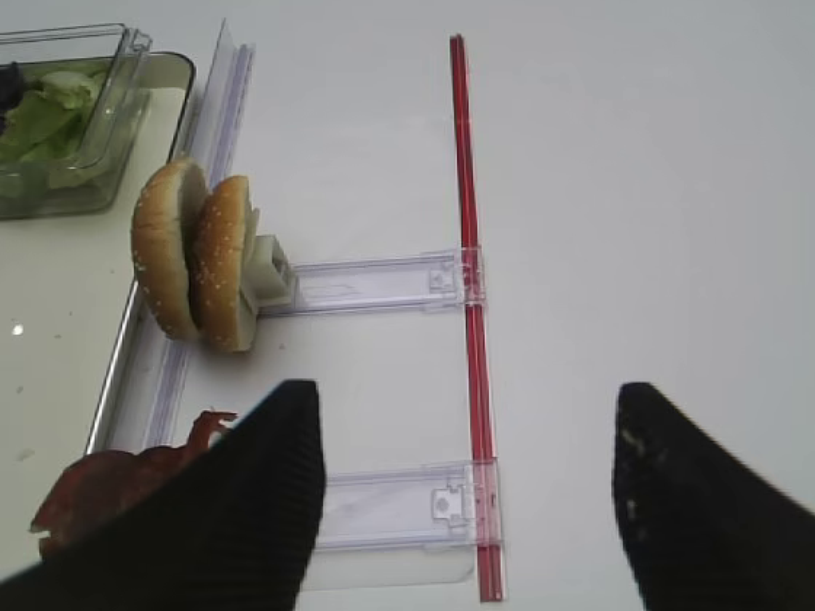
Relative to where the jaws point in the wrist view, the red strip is 0.143 m down.
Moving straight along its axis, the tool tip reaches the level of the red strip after 0.199 m.
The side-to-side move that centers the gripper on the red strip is 0.007 m to the right.
